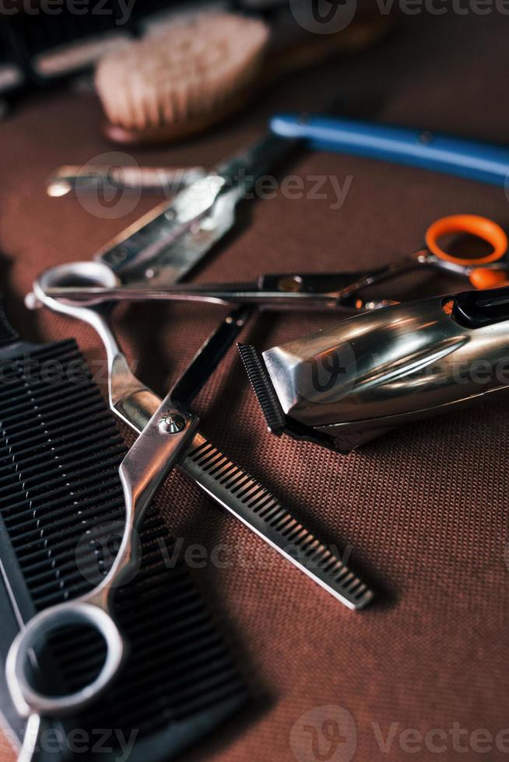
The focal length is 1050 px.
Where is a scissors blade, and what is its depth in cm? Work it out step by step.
Pixel: (255, 508)
Opposite edges: (127, 396), (367, 602)
Span in the image = sqrt((367 - 127)^2 + (602 - 396)^2) = 316 px
Real span ≈ 8.4 cm
Depth = focal length * real span / span in the image = 1050 * 8.4 / 316 = 27.9 cm
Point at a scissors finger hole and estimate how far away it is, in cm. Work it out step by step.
Pixel: (61, 659)
Opposite edges: (16, 704), (109, 616)
Span in the image = sqrt((109 - 16)^2 + (704 - 616)^2) = 128 px
Real span ≈ 3.0 cm
Depth = focal length * real span / span in the image = 1050 * 3.0 / 128 = 24.6 cm
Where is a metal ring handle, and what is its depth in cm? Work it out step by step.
Pixel: (41, 635)
Opposite edges: (16, 708), (107, 612)
Span in the image = sqrt((107 - 16)^2 + (708 - 612)^2) = 132 px
Real span ≈ 3.0 cm
Depth = focal length * real span / span in the image = 1050 * 3.0 / 132 = 23.9 cm
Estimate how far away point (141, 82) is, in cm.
40.8
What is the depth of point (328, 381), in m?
0.272
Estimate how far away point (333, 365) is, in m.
0.273
